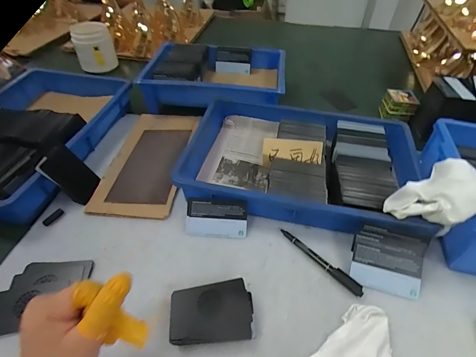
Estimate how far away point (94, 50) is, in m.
0.728
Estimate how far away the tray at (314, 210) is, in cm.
48.6
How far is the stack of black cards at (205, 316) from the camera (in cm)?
33.3
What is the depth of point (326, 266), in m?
0.390
